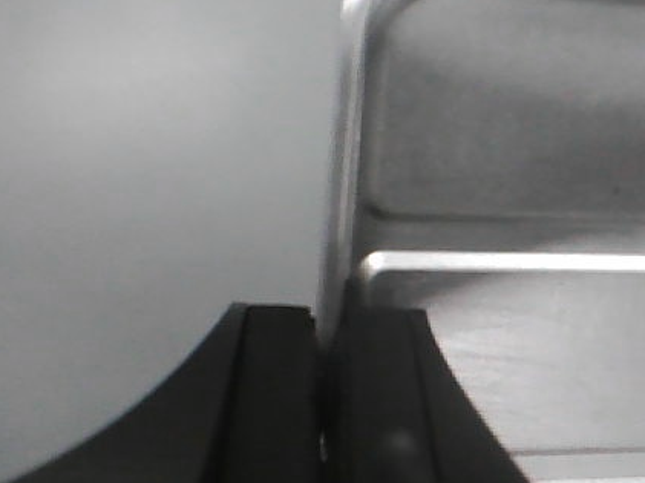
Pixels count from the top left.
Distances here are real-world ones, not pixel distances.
Query: How far off is the spot at (369, 431) from the spot at (307, 466)?
Result: 0.008 meters
Query: Depth reading at the spot at (369, 431)?
Result: 0.086 meters
Query: Quick one: depth of the spot at (330, 184)?
Result: 0.195 meters
Query: How far back from the lens is the spot at (533, 333)?
Result: 0.209 meters
Query: The spot at (92, 454) is how far from the camera?
Result: 0.077 meters
Query: More than 0.3 meters between the camera and the spot at (529, 414)? Yes or no?
Result: No
